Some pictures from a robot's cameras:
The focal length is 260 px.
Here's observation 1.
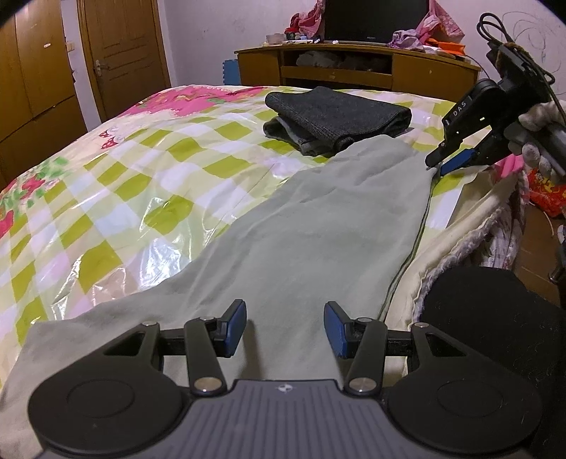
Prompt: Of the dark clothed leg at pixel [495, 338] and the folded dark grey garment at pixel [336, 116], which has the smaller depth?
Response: the dark clothed leg

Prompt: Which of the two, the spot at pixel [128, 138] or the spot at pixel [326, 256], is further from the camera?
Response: the spot at pixel [128, 138]

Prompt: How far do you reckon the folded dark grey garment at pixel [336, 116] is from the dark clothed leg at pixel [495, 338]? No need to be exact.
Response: 0.40 m

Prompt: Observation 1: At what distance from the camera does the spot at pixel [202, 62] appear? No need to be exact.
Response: 2.08 m

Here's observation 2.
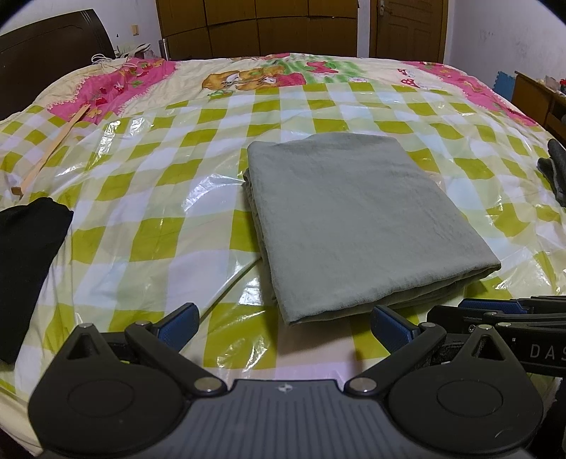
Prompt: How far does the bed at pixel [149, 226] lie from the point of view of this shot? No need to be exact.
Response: 0.27 m

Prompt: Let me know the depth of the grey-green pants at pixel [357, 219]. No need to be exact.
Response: 0.22 m

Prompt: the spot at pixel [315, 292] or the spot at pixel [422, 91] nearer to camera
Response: the spot at pixel [315, 292]

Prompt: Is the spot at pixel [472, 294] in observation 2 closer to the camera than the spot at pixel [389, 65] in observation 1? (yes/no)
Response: yes

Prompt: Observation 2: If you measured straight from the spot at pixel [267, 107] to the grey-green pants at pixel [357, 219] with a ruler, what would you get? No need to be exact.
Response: 0.37 m

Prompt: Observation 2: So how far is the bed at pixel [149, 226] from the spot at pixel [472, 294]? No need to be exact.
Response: 0.34 m

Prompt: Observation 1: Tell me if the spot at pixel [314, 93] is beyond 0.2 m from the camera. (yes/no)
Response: yes

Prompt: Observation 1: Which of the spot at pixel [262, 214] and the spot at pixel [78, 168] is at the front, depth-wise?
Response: the spot at pixel [262, 214]

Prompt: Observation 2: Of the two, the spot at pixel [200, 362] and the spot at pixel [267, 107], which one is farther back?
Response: the spot at pixel [267, 107]

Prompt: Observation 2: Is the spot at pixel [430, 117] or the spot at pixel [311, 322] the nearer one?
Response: the spot at pixel [311, 322]

